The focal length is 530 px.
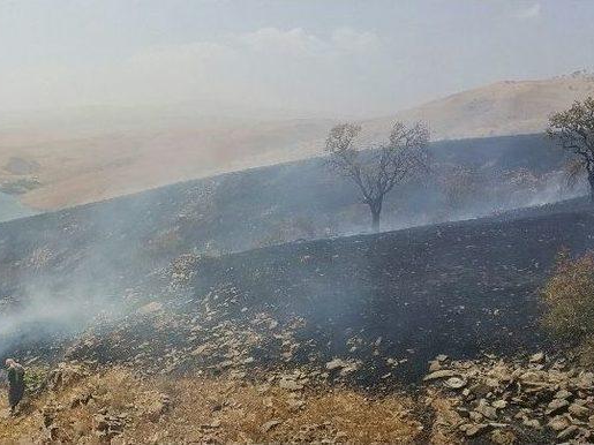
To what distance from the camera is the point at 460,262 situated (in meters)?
19.7

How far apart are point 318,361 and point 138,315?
937cm

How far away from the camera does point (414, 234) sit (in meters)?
23.9

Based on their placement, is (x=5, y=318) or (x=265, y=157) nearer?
(x=5, y=318)

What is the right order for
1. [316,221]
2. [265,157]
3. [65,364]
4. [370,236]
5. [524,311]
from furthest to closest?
[265,157], [316,221], [370,236], [65,364], [524,311]

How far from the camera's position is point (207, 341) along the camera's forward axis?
57.6 ft

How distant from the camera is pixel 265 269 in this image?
22.3 metres

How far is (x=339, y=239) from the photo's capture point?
975 inches

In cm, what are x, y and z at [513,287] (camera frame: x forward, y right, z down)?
(1669, 676, 203)

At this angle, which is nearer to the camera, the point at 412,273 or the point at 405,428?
the point at 405,428

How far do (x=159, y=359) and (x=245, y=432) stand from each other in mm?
5617

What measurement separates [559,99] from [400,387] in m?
65.1

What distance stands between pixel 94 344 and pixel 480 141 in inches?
1397

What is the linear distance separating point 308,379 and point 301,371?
48cm

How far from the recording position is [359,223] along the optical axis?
3460 cm

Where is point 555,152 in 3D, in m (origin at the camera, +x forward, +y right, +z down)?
(39.17, 18.84, -5.09)

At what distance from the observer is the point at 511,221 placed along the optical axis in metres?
23.5

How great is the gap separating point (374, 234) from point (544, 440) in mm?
15031

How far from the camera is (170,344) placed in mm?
17939

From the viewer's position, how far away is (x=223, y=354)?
54.1 feet

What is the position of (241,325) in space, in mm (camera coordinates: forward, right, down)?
(18164, -1918, 3568)

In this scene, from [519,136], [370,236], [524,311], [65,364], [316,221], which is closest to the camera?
[524,311]
